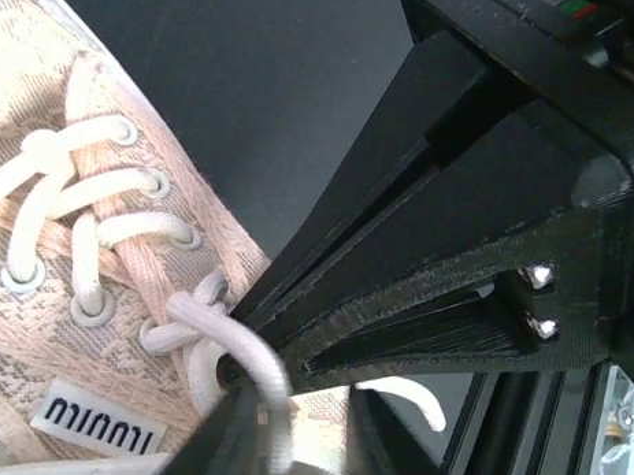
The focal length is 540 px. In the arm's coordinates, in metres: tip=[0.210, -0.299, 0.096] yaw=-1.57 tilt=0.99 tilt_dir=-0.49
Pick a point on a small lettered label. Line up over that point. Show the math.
Small lettered label: pixel (99, 422)
Spot straight below the gripper: (267, 419)
Gap right in the image: about -0.026 m
Gap up in the image: about 0.000 m
Image right, in the arm's axes = (cos(yaw), sin(yaw)) = (cos(-1.57), sin(-1.57)) = (0.001, -1.000)
Image up, in the arm's axes = (-sin(yaw), cos(yaw)) = (1.000, 0.001)
Move = gap right * image right + gap up * image up = -0.026 * (0.001, -1.000) + 0.000 * (1.000, 0.001) = (0.000, 0.026) m
Goal = tip + move = (0.210, -0.299) + (0.000, 0.026) = (0.210, -0.273) m
Length of the move = sqrt(0.000^2 + 0.026^2) = 0.026 m
Lined up to begin with (within 0.02 m)? 0.026 >= 0.02, so no
